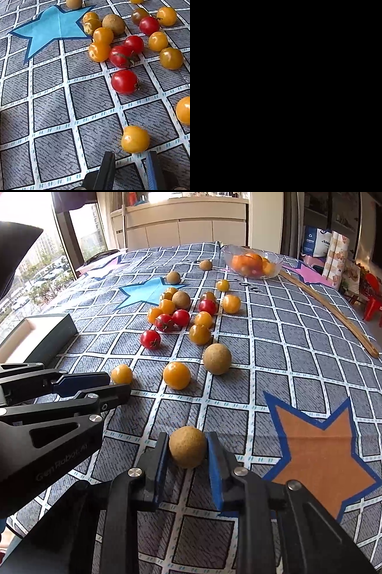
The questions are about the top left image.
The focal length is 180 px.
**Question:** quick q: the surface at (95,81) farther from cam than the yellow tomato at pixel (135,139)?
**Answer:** yes

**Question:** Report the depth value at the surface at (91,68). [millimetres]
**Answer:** 183 mm

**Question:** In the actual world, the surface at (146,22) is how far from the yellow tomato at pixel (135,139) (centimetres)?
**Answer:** 13.3 cm

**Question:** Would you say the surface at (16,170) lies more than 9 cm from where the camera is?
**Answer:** yes

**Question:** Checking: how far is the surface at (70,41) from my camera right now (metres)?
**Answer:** 0.215 m

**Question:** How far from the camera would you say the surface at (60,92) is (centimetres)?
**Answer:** 17.1 cm

